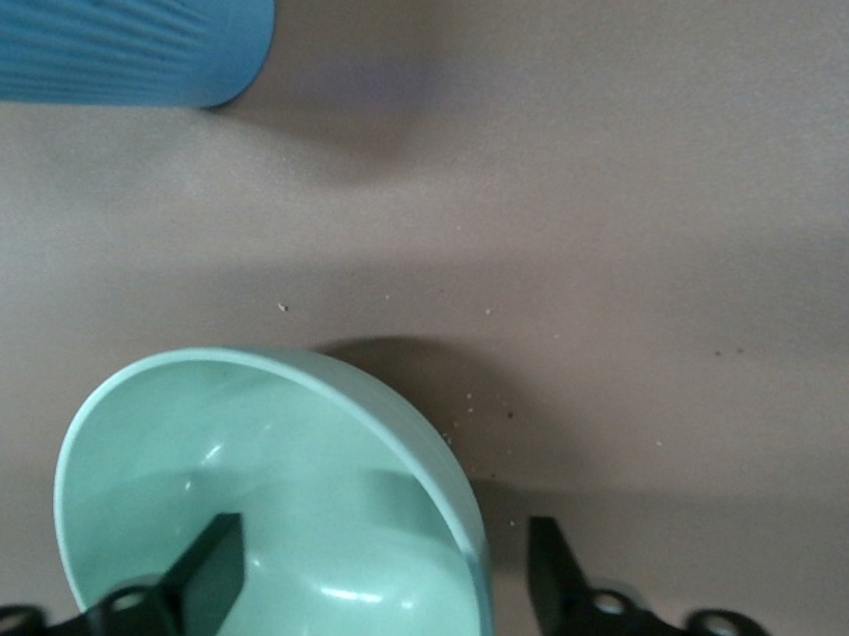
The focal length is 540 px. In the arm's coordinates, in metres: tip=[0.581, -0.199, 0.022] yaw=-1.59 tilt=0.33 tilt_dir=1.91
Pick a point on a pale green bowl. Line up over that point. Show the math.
Pale green bowl: pixel (353, 498)
Where the gripper would land: (412, 499)
Error right in the picture ≈ -0.022 m
Error up in the picture ≈ -0.004 m
Picture right, in the arm's axes = (cos(yaw), sin(yaw)) = (cos(-1.59), sin(-1.59)) = (-0.019, -1.000)
Picture up, in the arm's axes = (-sin(yaw), cos(yaw)) = (1.000, -0.019)
Move = error right × picture right + error up × picture up = -0.022 × (-0.019, -1.000) + (-0.004) × (1.000, -0.019) = (-0.004, 0.022) m
Target = tip + move = (0.581, -0.199) + (-0.004, 0.022) = (0.577, -0.177) m
Distance to move = √((-0.004)² + 0.022²) = 0.022 m
Lined up before moving (within 0.02 m)? 0.022 ≥ 0.02, so no
